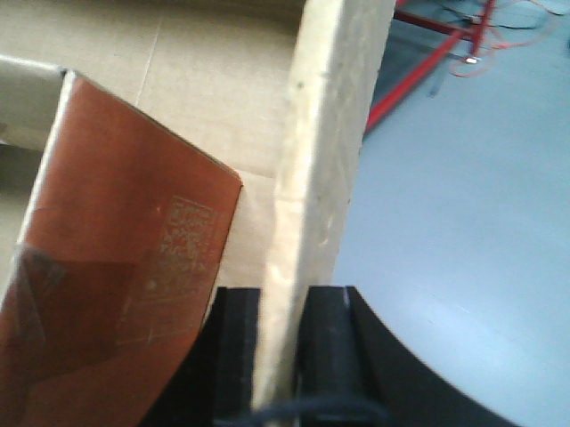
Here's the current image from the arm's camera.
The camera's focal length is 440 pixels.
depth of the faint printed label at x=183, y=241: 22 cm.
the spot at pixel x=244, y=170 behind the spot at pixel x=106, y=205 (depth): 12 cm.
the spot at pixel x=264, y=230 depth: 27 cm.
the spot at pixel x=126, y=217 z distance from camera: 17 cm.
the spot at pixel x=306, y=114 compared to the spot at pixel x=17, y=70, nearer: The spot at pixel x=306, y=114.
distance camera to the spot at pixel x=216, y=142: 28 cm.
